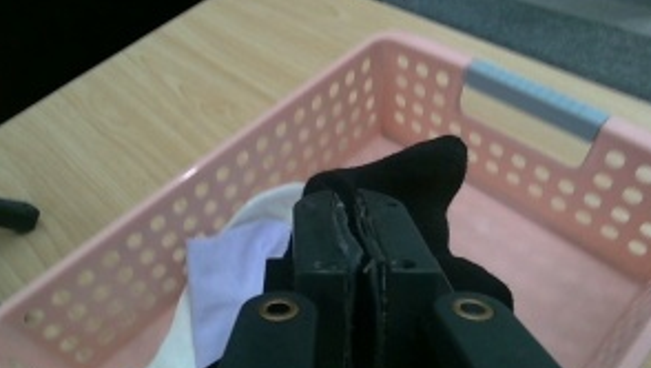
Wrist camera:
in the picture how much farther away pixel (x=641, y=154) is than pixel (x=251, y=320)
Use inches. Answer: 6.6
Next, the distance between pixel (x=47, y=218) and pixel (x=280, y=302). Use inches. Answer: 14.0
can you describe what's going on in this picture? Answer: a black gripper is reaching into a pink plastic basket with round holes in its sides and a grey-blue handle. there are black, lilac and white pieces of fabric in it, and the basket is on a light wood-grain surface.
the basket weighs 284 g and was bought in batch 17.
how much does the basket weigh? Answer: the basket weighs 284 g.
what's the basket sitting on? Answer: a light wood-grain tabletop
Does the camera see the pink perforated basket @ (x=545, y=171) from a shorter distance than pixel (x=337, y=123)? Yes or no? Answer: Yes
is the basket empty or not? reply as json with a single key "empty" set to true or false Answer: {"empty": false}
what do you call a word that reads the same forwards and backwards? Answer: it's called a palindrome.
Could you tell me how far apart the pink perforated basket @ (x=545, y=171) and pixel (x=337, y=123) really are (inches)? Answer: 5.1
